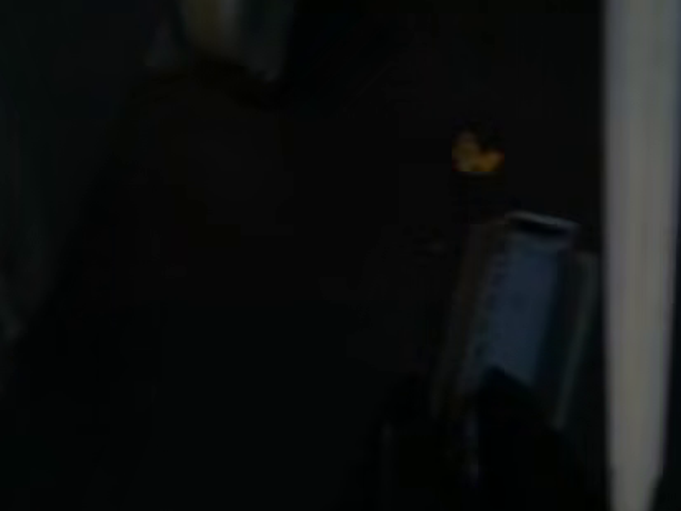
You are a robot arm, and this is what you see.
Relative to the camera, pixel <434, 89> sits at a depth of 55 centimetres.
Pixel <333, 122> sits 56 centimetres from the camera.
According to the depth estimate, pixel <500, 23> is 53 centimetres from the camera.
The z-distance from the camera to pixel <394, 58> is 54 centimetres.
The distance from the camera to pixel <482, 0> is 53 centimetres.
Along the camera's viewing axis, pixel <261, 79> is 54 centimetres out.
